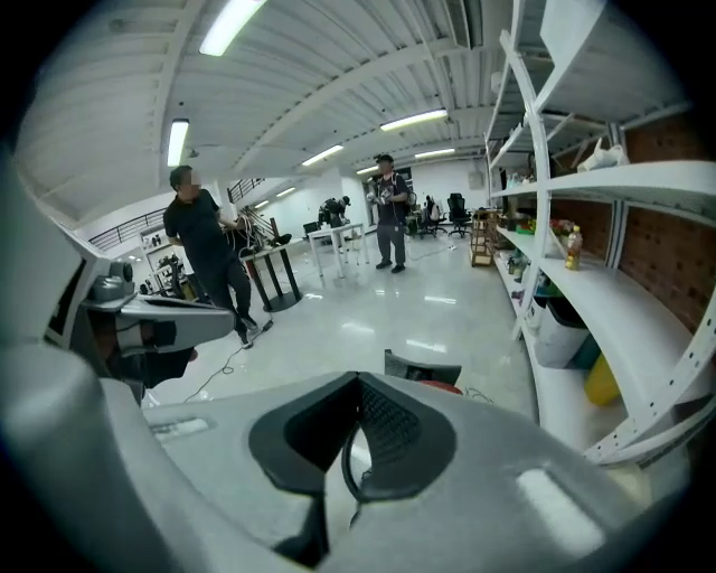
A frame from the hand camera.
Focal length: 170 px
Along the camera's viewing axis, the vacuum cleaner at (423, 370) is 0.49 m out.
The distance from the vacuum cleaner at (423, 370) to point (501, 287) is 1.71 m.
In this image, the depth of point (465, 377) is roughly 0.79 m.
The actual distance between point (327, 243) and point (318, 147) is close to 2.95 m.
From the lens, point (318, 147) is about 3.37 m away.
